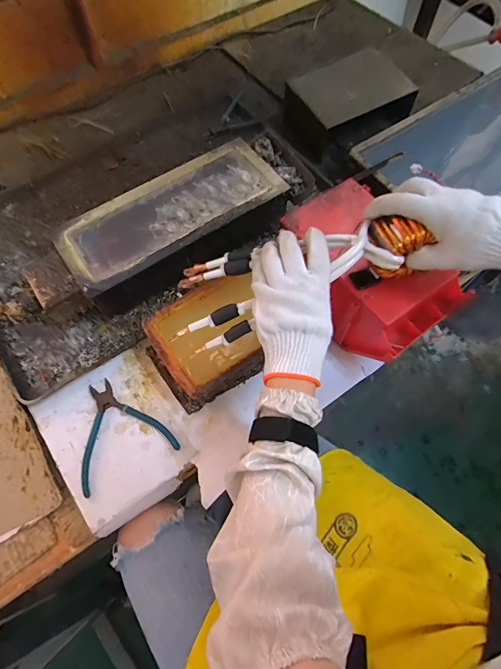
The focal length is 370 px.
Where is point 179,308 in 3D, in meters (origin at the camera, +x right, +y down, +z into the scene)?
(-0.098, -0.036, 0.509)

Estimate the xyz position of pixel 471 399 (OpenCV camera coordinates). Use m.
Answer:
(0.840, 0.246, 1.400)

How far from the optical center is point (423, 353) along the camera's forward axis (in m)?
1.415

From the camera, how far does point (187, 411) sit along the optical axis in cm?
50.4

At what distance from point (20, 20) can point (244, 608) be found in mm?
979

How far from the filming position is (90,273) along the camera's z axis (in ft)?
1.642

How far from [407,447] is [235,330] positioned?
109.5cm

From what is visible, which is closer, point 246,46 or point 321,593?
point 321,593

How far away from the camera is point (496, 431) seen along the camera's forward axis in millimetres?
1380

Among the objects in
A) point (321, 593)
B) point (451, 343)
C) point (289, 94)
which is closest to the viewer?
point (321, 593)

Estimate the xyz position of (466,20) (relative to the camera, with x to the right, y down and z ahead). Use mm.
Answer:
(643, -934, 1096)

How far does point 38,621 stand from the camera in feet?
3.370

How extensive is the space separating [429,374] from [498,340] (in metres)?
0.313

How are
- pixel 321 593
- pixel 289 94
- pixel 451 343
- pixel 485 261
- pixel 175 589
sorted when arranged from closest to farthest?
pixel 321 593 → pixel 485 261 → pixel 175 589 → pixel 289 94 → pixel 451 343

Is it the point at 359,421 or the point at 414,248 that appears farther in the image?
the point at 359,421

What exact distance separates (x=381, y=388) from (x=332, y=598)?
1165 millimetres

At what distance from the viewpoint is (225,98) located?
0.794 m

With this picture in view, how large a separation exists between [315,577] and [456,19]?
5.092ft

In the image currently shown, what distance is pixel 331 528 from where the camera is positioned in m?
0.483

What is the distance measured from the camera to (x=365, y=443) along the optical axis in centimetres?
126.7

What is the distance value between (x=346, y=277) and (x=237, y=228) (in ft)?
0.622

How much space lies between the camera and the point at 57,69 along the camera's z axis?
76.8cm

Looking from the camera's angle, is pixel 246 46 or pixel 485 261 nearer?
pixel 485 261
